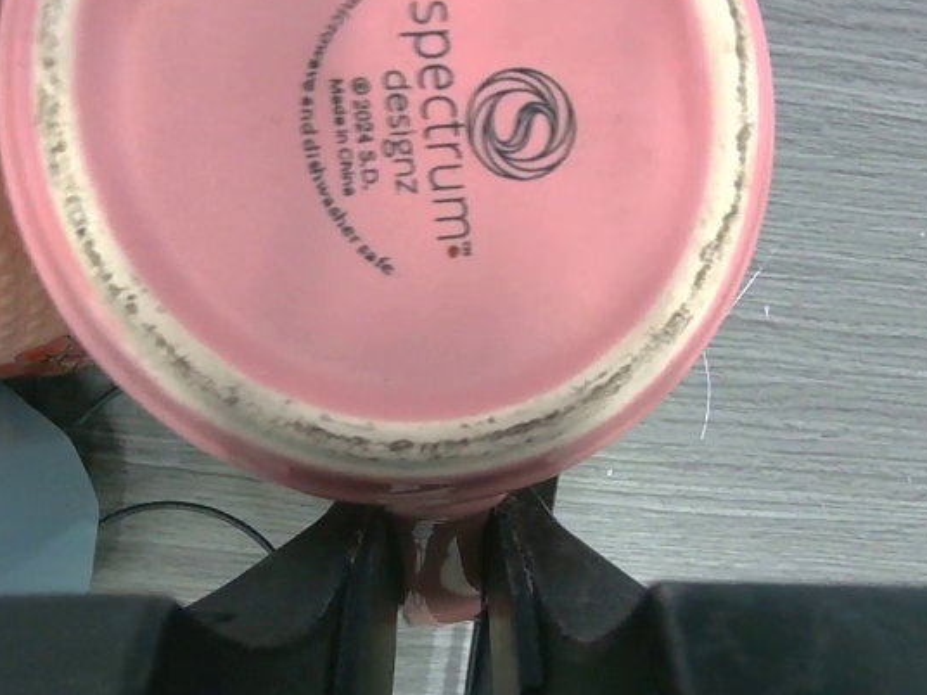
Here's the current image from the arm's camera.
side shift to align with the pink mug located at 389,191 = left: 0.005 metres
